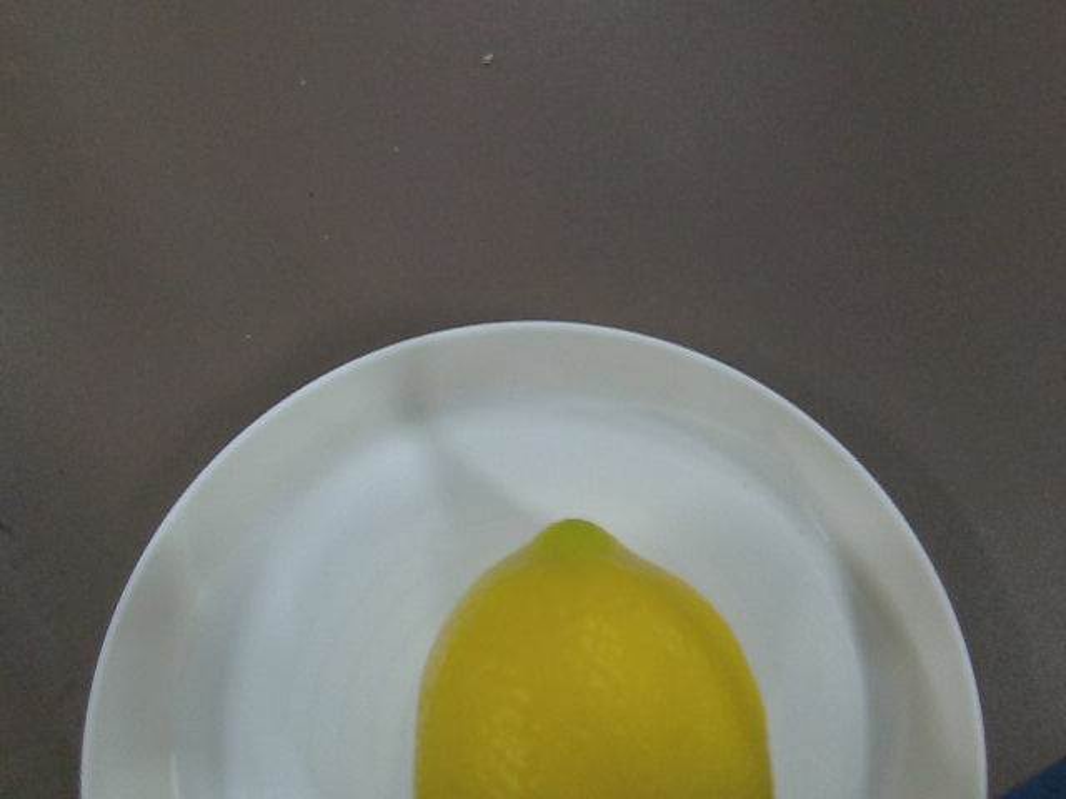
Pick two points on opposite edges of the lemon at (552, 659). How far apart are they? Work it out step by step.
Physical size: about 6.2 cm
Edge pixels: (428, 659), (745, 659)
Size in pixels = 745 - 428 = 317 px
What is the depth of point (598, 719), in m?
0.13
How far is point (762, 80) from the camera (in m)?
0.20
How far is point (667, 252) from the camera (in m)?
0.20
